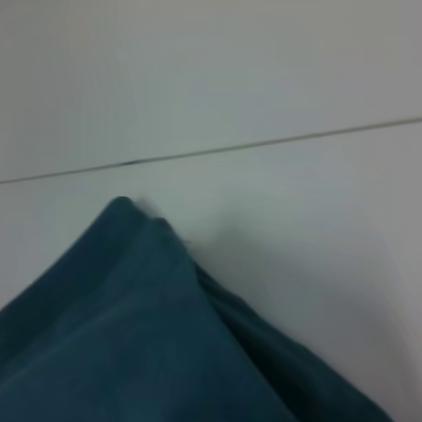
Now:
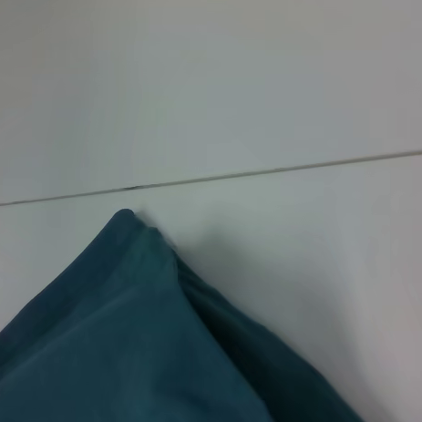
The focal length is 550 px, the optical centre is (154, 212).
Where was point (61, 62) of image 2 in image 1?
[40, 30]
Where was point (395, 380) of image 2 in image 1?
out of view
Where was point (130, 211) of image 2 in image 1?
[128, 199]
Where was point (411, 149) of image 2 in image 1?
out of view
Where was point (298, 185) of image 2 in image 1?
[338, 160]
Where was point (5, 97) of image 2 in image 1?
out of view
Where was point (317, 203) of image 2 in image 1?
[365, 181]
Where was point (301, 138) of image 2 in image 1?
[337, 105]
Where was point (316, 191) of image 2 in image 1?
[362, 167]
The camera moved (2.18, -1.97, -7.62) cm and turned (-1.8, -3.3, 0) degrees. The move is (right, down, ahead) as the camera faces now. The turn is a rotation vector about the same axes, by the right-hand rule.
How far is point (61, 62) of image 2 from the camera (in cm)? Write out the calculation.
Match in image 1: (40, 30)
Lens distortion: small
Without the rotation = (40, 30) rotated by (1.8, 3.3, 0) degrees = (72, 13)
Shift in y = 13 - 62 = -49 px
Pixels from centre = 13 - 212 = -199 px
Depth = (focal length * move down - pixels from centre * move ahead) / shift = (550 * (-1.97) - (-199) * (-7.62)) / (-49) = (-1083.5 - 1516.38) / (-49) = -2599.88 / (-49) = 53.1 cm
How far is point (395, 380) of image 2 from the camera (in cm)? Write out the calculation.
Match in image 1: out of view, so can't triangulate
Depth: about 30.2 cm
